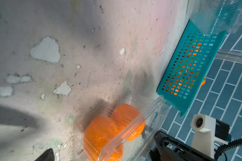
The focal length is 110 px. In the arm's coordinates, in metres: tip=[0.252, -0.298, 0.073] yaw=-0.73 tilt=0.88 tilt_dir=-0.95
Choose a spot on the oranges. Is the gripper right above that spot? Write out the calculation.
Oranges: pixel (107, 135)
Going straight down, the gripper lands at: (71, 113)
Gap right in the image ≈ 0.024 m
Gap up in the image ≈ -0.036 m
Image right, in the arm's axes = (cos(yaw), sin(yaw)) = (cos(-0.73), sin(-0.73)) = (0.745, -0.667)
Image up, in the arm's axes = (-sin(yaw), cos(yaw)) = (0.667, 0.745)
Move = gap right · image right + gap up · image up = 0.024 · (0.745, -0.667) + (-0.036) · (0.667, 0.745) = (-0.006, -0.043) m
Goal = tip + move = (0.252, -0.298) + (-0.006, -0.043) = (0.246, -0.341) m
Distance to move = √((-0.006)² + (-0.043)²) = 0.043 m
Lined up (within 0.02 m)? 0.043 ≥ 0.02, so no
